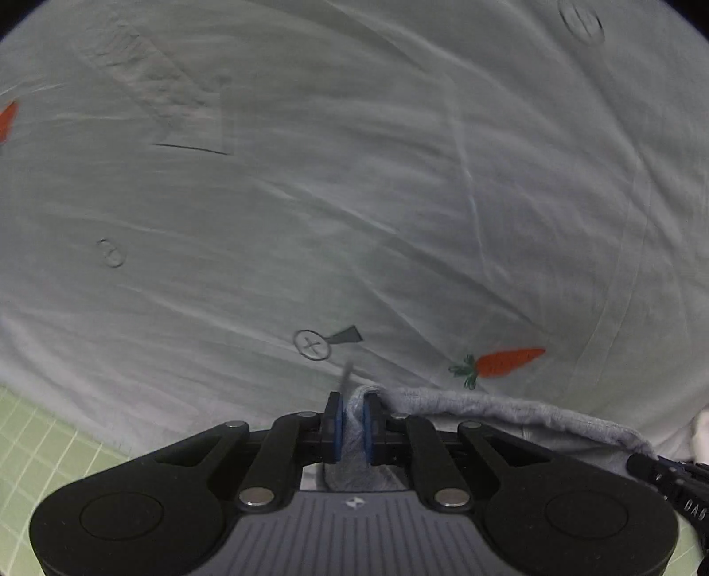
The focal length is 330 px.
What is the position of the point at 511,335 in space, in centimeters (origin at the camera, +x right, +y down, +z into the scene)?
(11.0, 0.9, 21.3)

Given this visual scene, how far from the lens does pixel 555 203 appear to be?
15.6 cm

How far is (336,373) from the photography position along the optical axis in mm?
247

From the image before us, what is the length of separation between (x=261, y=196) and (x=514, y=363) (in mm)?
210

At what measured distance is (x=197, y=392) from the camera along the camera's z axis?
0.915 ft

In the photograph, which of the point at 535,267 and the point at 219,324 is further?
the point at 219,324

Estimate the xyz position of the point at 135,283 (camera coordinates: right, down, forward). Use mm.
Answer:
(-185, -32, 235)

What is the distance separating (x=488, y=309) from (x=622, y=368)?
0.16 metres

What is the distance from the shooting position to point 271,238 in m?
0.20

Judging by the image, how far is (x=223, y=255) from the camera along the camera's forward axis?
0.21 meters

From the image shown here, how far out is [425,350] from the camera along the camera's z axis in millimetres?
227

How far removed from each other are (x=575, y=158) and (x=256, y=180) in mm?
188

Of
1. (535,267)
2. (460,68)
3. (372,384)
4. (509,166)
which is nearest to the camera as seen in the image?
(460,68)

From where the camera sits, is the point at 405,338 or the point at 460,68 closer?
the point at 460,68

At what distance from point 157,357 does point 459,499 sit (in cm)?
29.4

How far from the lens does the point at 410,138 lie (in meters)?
0.15

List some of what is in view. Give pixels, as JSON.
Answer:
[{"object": "grey garment", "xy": [509, 404]}, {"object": "green grid mat", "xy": [39, 438]}]

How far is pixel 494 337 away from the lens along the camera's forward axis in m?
0.21
